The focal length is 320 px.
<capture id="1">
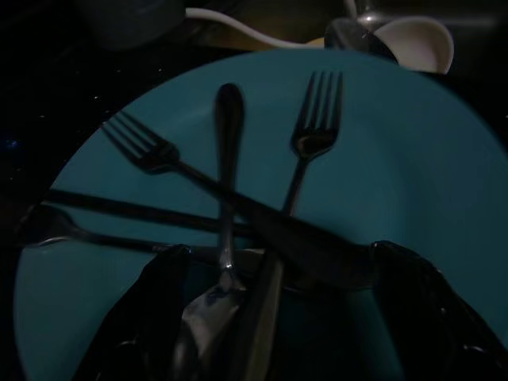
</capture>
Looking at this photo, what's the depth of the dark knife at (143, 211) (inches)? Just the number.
6.3

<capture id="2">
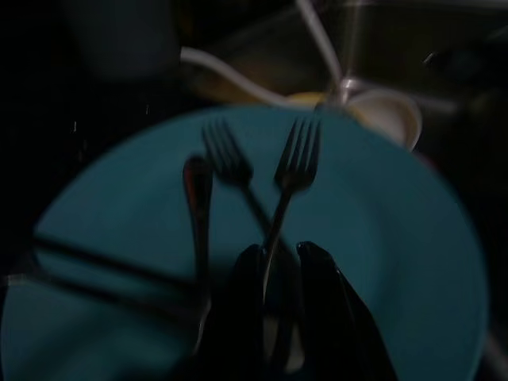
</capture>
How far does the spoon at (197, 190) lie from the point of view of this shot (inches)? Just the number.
7.6

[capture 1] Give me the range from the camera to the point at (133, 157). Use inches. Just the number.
7.6

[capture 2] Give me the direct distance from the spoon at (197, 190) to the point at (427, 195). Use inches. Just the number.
4.9

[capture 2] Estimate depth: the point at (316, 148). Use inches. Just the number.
8.0

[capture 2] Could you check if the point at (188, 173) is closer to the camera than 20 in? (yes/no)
Yes.

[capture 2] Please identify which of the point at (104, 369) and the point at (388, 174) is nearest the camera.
point at (104, 369)

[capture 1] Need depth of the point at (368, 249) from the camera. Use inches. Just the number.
4.2

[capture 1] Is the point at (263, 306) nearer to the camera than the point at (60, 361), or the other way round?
point at (263, 306)

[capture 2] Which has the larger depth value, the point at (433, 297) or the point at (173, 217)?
point at (173, 217)

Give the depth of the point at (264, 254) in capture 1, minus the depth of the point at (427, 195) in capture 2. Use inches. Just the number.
-2.0

